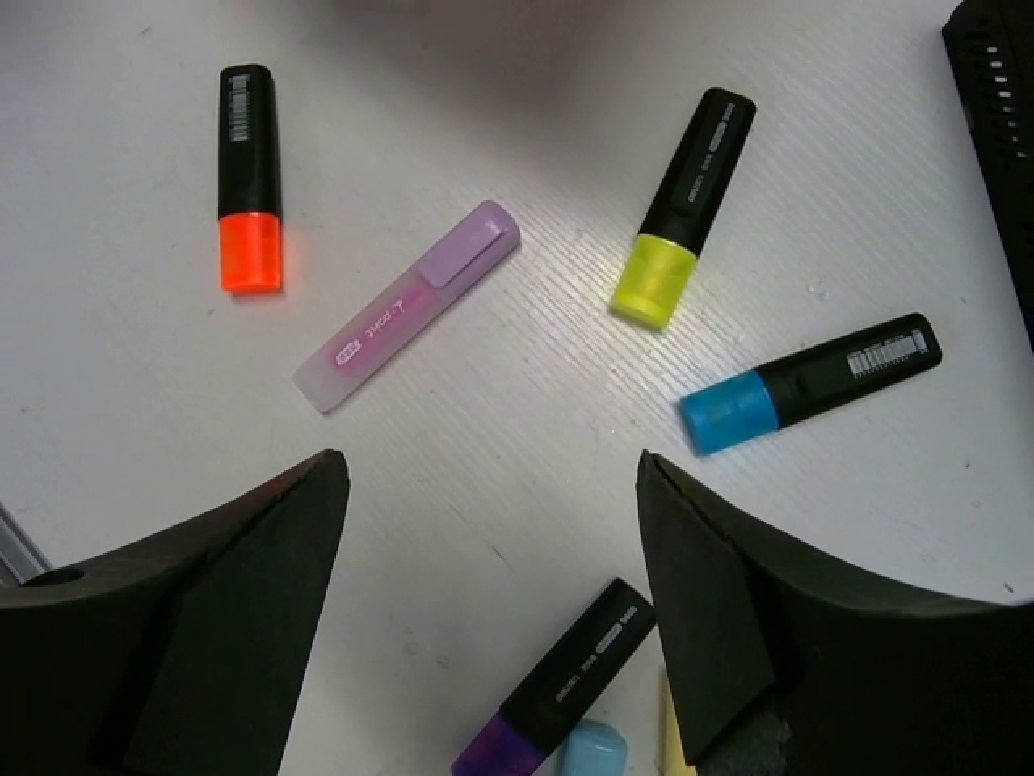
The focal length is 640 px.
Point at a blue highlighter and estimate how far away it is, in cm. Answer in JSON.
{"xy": [598, 750], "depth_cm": 25.0}
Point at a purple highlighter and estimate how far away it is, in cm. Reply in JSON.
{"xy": [487, 235], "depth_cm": 26.9}
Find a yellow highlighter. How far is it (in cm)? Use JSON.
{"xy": [672, 235], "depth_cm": 26.2}
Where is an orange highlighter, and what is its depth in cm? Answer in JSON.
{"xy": [249, 154], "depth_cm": 28.1}
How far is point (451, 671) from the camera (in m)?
0.272
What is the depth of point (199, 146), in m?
0.299
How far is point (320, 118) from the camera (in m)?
0.295
